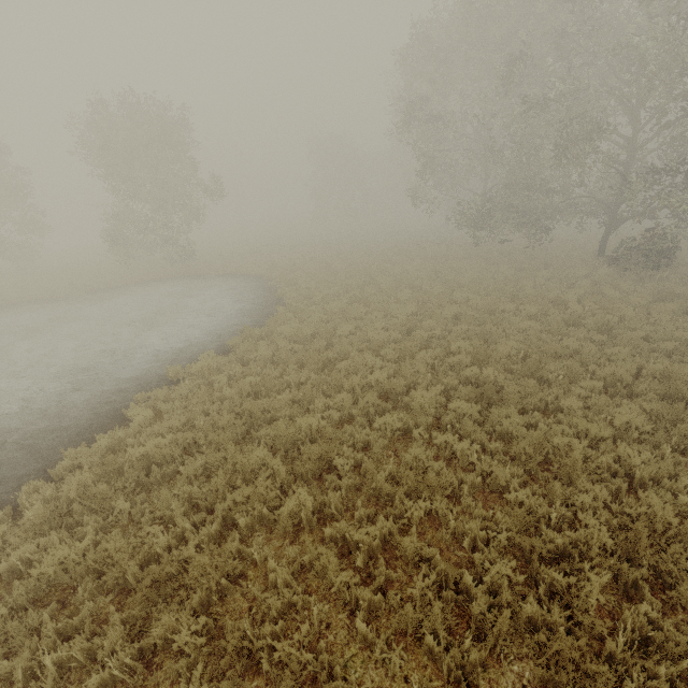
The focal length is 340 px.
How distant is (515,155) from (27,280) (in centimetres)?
3260

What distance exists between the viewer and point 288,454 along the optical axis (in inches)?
278

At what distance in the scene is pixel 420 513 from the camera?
528cm

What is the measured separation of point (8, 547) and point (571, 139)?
76.7 ft

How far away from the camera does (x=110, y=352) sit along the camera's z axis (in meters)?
12.9

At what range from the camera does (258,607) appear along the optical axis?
4418 mm

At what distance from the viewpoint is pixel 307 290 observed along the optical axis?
1712 centimetres

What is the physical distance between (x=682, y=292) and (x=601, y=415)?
11.5 m

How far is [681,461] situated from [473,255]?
1938 cm

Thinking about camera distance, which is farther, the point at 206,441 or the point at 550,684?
the point at 206,441

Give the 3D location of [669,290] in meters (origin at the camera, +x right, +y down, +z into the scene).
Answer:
(13.46, -2.20, 14.24)

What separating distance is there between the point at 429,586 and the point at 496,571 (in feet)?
2.78

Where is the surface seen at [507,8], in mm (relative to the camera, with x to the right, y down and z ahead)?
(8720, -17868, 18297)

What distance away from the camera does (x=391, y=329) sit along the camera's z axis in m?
11.5

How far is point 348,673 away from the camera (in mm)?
3781

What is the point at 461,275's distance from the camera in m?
18.0

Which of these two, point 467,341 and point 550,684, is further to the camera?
point 467,341

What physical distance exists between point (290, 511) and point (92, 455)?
14.7 ft

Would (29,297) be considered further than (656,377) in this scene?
Yes

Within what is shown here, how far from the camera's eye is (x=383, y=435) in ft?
23.2

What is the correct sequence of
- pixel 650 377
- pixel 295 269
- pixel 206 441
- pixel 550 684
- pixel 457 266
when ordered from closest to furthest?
pixel 550 684 < pixel 206 441 < pixel 650 377 < pixel 457 266 < pixel 295 269

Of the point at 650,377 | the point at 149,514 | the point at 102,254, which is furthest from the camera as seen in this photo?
the point at 102,254

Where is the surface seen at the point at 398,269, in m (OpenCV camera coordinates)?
(3.26, -4.48, 20.64)
